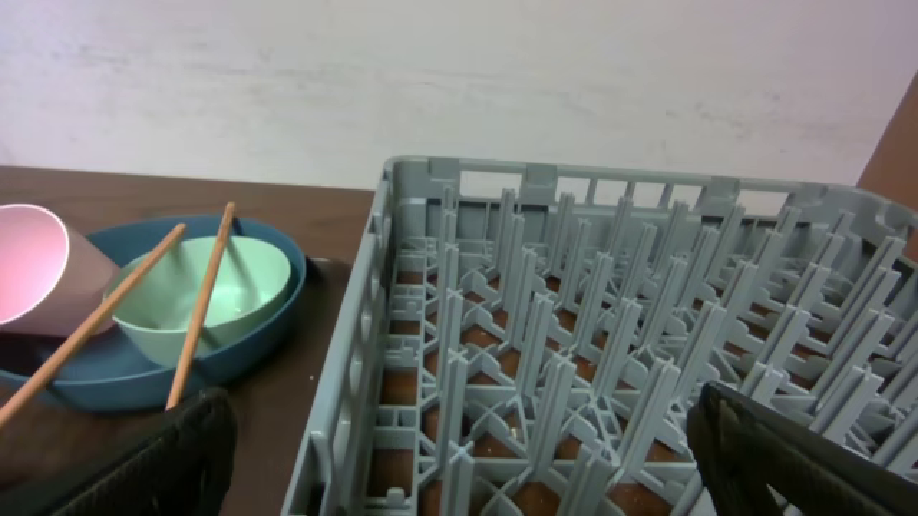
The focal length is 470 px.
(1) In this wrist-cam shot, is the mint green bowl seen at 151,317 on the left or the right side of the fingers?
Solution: left
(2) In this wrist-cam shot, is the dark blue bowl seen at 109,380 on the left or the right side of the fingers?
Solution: left
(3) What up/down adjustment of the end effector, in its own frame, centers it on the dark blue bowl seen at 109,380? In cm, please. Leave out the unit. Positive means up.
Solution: -9.3
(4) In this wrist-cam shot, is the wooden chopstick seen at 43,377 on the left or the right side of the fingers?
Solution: left
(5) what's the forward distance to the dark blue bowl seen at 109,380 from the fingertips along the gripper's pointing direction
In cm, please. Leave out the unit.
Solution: 12.5
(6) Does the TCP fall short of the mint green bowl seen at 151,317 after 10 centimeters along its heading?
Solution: Yes.
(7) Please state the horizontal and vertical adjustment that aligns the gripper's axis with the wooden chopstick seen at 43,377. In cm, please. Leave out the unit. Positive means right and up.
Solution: (-20.9, -8.2)
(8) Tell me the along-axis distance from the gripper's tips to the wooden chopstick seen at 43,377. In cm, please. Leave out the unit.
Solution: 11.4
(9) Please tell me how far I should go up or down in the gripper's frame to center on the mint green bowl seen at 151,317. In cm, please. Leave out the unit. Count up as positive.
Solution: -11.1
